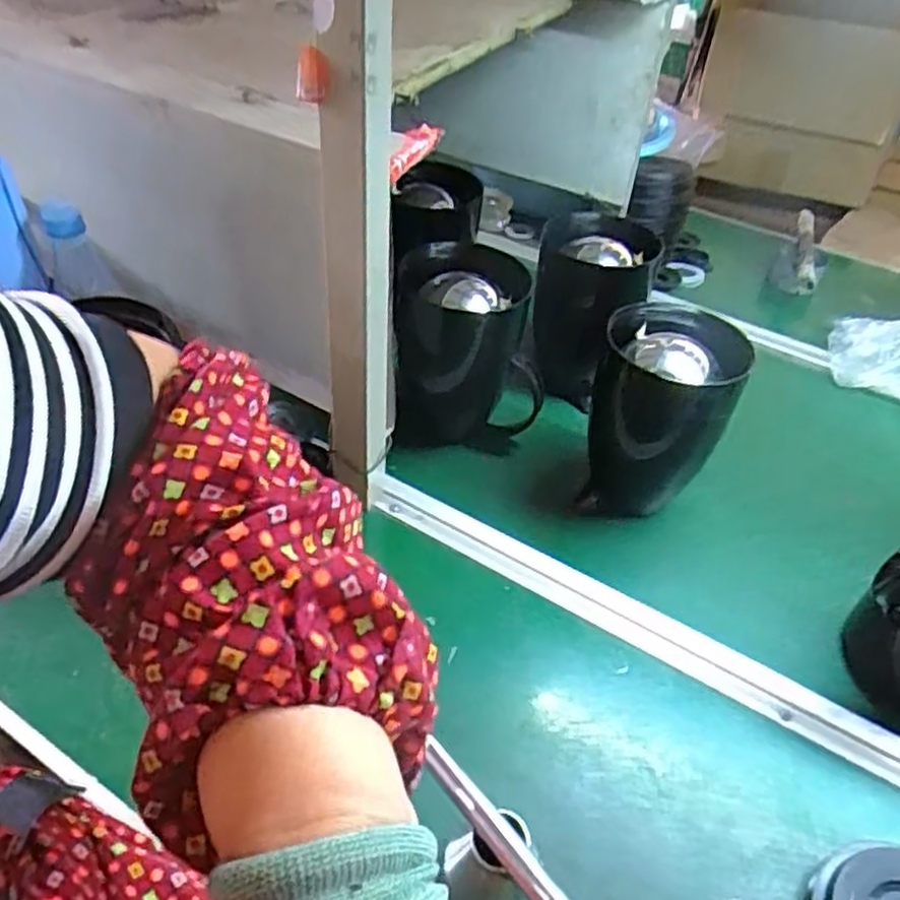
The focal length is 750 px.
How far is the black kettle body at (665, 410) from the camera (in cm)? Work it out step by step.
Edges: (689, 309), (637, 518)
True size ≈ 21.0 cm
Apparent size = sqrt((689 - 637)^2 + (518 - 309)^2) = 215 px
Distance from the camera = focal length * true size / apparent size = 750 * 21.0 / 215 = 73.3 cm
